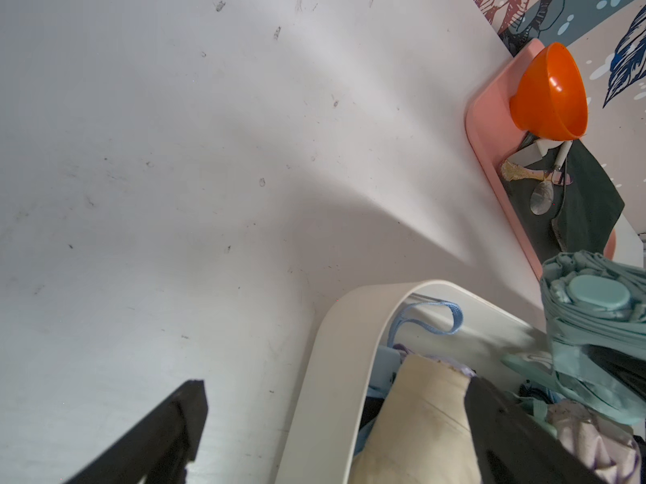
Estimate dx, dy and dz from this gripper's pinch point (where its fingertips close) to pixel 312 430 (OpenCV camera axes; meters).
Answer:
(-0.010, 0.043, 0.048)

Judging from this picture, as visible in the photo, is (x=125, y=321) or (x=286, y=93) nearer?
(x=125, y=321)

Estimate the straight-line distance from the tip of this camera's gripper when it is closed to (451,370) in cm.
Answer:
6.9

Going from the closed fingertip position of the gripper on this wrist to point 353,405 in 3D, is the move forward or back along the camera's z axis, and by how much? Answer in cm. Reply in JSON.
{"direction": "forward", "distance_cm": 2.6}

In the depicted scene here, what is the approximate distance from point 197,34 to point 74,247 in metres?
0.140

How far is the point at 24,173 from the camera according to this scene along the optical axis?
13.5 centimetres

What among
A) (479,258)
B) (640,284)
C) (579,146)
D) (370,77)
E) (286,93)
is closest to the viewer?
(640,284)

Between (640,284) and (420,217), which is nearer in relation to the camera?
(640,284)

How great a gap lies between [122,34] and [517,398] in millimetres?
393

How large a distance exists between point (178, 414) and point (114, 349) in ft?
0.299

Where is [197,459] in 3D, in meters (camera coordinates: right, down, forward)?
(-0.070, 0.114, 0.158)

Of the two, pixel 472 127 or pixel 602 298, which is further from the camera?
pixel 472 127

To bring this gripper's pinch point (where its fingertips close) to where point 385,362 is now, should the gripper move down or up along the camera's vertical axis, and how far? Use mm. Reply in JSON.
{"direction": "down", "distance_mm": 20}

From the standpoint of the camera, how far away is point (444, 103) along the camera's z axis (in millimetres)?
292

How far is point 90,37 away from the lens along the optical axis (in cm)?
15.1

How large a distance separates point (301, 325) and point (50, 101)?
17.9 cm

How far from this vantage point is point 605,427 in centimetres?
19.5

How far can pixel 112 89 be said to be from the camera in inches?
6.06

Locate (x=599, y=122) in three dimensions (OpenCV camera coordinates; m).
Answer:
(0.508, -0.206, 0.466)

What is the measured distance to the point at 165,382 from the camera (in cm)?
15.4

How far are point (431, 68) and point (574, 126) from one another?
8.68 inches

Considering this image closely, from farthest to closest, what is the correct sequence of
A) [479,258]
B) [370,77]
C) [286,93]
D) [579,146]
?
[579,146] > [479,258] > [370,77] > [286,93]

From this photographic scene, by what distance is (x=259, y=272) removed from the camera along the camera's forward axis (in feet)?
0.599

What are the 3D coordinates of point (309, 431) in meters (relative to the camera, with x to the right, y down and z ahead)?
(-0.007, 0.093, 0.145)

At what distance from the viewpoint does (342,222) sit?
0.216 m

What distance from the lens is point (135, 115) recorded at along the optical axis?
0.158 meters

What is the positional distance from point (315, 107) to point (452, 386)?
0.198 meters
